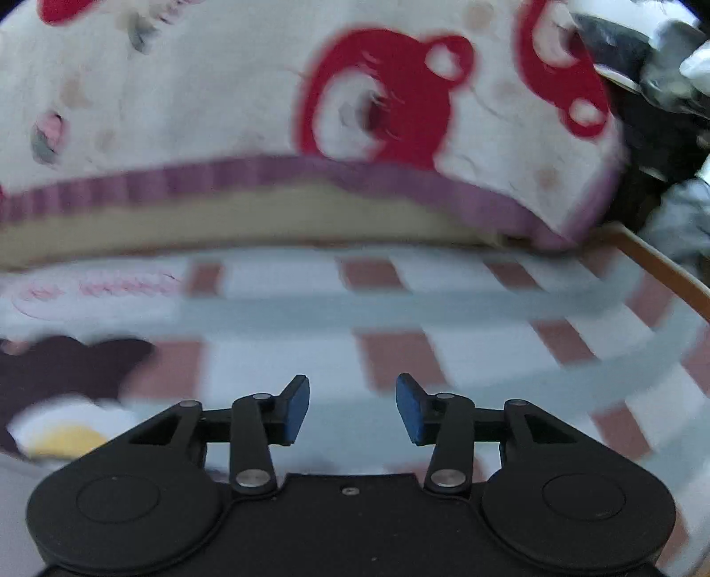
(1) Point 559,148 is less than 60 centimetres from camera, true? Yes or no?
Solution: yes
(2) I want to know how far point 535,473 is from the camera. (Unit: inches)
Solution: about 2.1 inches
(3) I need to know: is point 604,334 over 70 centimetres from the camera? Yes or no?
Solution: no
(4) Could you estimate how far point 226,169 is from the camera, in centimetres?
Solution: about 34.7 centimetres
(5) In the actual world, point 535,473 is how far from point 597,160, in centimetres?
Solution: about 45.8 centimetres
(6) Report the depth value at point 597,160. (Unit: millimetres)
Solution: about 319 millimetres
